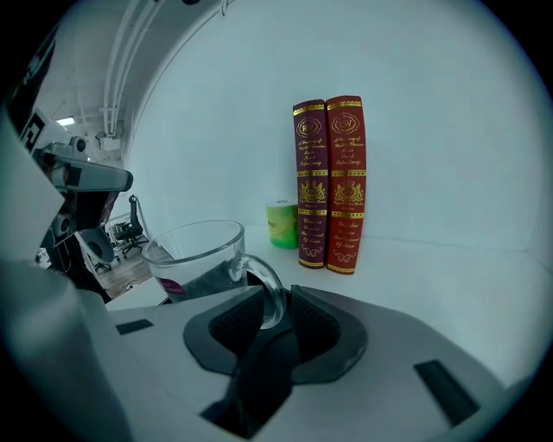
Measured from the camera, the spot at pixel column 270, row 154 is 0.38 m away.
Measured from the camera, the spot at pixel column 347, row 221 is 0.18 m away.
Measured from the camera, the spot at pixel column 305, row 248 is 0.22 m away.
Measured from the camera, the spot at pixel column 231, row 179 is 0.49 m away.
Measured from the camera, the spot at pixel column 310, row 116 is 0.15 m away.
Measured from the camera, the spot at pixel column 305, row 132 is 0.16 m away.
